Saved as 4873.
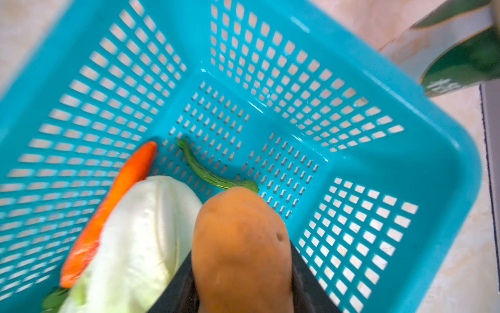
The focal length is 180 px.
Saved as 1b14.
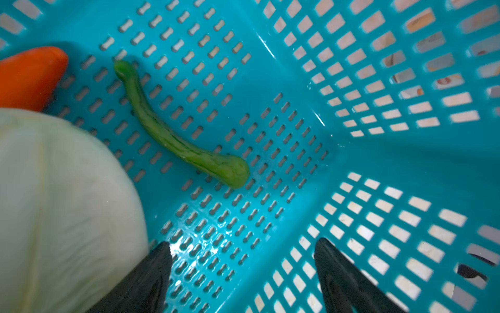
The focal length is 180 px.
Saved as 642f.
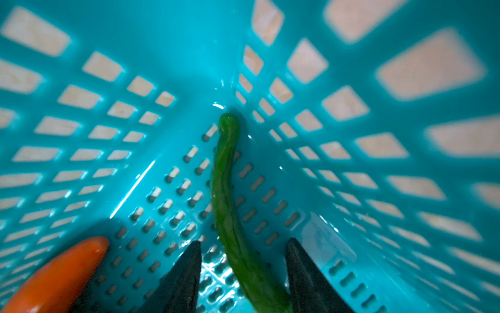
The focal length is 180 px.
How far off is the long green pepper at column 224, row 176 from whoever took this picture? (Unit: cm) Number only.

8.4

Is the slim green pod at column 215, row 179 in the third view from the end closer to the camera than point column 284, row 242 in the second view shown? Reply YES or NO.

NO

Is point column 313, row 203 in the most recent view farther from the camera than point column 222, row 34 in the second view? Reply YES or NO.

NO

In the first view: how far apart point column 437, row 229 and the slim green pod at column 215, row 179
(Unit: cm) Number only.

16.9

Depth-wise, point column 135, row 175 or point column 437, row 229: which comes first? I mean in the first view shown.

point column 437, row 229

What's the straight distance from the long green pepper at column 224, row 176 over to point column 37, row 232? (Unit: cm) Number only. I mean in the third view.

8.7

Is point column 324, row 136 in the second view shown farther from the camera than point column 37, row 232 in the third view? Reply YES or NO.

YES

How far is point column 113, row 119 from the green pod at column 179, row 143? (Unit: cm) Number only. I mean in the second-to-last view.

4.4

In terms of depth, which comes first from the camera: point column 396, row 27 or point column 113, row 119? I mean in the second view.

point column 396, row 27

